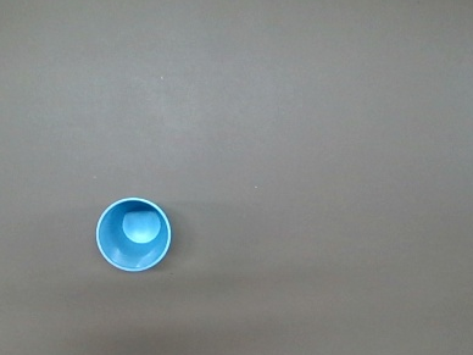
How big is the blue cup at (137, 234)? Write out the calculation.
Real size ≈ 8.7 cm
Endpoints: (96, 234), (171, 234)
Size in pixels = 171 - 96 = 75 px
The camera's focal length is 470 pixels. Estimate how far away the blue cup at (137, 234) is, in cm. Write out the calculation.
Distance from the camera = focal length · real size / size in pixels = 470 · 8.7 / 75 = 54.5 cm
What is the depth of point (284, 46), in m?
0.56
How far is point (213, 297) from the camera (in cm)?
62.2
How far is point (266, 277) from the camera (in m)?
0.62
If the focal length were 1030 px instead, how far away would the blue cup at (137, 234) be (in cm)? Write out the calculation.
Distance from the camera = focal length · real size / size in pixels = 1030 · 8.7 / 75 = 119.5 cm
